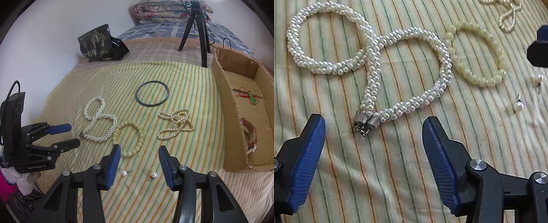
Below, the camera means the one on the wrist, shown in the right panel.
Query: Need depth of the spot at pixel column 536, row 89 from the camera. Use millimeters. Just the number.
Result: 193
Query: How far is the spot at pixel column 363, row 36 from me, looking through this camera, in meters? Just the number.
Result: 0.155
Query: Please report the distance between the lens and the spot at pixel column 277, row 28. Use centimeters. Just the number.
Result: 14.0
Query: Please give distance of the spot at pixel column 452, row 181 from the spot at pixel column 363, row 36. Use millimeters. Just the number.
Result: 120
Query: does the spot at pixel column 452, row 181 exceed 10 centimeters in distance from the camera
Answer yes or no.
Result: No
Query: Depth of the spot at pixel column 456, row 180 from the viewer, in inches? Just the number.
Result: 3.1
